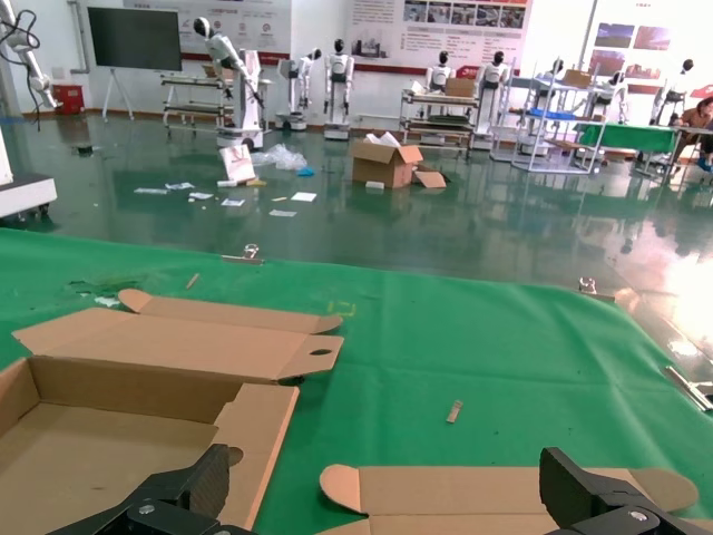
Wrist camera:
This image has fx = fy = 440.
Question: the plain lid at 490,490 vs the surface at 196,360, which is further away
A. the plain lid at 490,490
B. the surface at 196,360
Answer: B. the surface at 196,360

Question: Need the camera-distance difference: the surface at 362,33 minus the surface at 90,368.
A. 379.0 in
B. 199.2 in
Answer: B. 199.2 in

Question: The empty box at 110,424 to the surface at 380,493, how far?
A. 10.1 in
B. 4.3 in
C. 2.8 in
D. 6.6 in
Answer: A. 10.1 in

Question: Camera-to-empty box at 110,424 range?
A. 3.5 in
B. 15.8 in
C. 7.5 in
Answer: B. 15.8 in

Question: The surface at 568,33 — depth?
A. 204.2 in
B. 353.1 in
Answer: A. 204.2 in

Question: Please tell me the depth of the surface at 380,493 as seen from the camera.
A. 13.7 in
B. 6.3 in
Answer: A. 13.7 in

